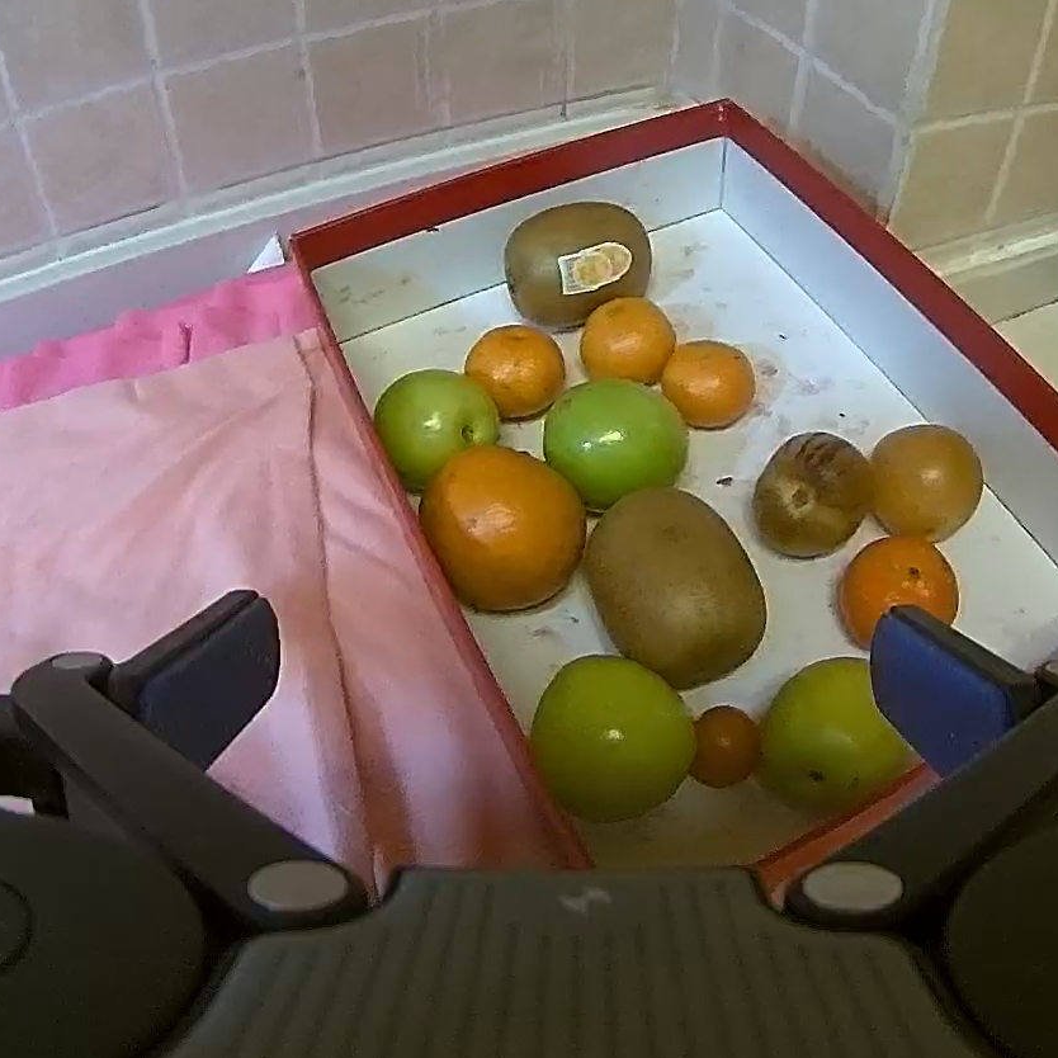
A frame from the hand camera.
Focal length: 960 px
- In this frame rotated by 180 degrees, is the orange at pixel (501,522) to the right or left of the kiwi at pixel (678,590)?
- Right
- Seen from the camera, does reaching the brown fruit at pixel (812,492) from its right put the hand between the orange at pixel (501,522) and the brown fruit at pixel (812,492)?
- No
